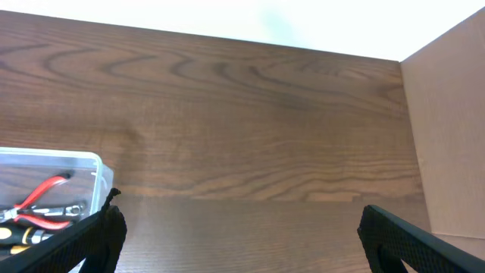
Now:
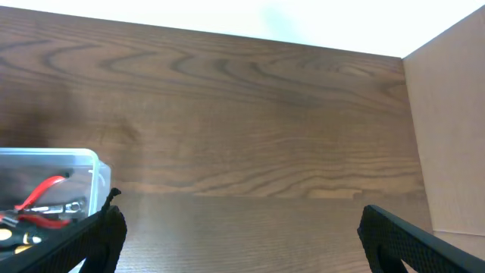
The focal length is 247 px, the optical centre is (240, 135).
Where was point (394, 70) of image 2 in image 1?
[392, 73]
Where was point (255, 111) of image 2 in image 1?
[254, 115]
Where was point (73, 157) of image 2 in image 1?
[75, 159]
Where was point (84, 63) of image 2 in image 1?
[84, 67]
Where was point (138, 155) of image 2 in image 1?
[137, 159]
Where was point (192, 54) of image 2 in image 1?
[192, 57]
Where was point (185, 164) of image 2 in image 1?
[184, 168]
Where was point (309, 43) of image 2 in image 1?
[308, 47]
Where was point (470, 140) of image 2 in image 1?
[468, 143]
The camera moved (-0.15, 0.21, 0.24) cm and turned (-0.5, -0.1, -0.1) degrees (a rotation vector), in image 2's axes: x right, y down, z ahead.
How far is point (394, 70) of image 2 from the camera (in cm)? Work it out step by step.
In image 1: (392, 73)
Lens distortion: small
Corrected for the turn = (392, 73) rotated by (0.5, 0.1, 0.1) degrees = (393, 71)
Shift in x = 393 − 394 = -1 px, too small to triangulate
Depth ≈ 60.3 cm
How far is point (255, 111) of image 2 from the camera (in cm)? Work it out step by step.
In image 1: (254, 115)
Lens distortion: small
Corrected for the turn = (254, 115) rotated by (0.5, 0.1, 0.1) degrees = (254, 113)
Shift in y = 113 − 111 = 2 px, too small to triangulate
Depth ≈ 51.3 cm
